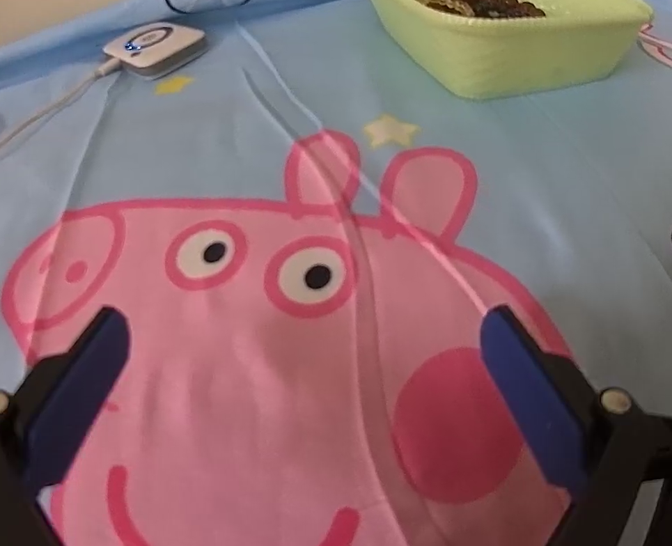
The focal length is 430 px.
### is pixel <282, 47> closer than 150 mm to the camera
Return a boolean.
false

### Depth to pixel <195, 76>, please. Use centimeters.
about 25.6 cm

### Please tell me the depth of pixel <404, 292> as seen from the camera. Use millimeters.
about 151 mm

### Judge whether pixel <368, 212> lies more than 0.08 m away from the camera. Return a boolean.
true

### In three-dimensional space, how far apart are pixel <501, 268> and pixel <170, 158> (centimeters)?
about 16.6 cm

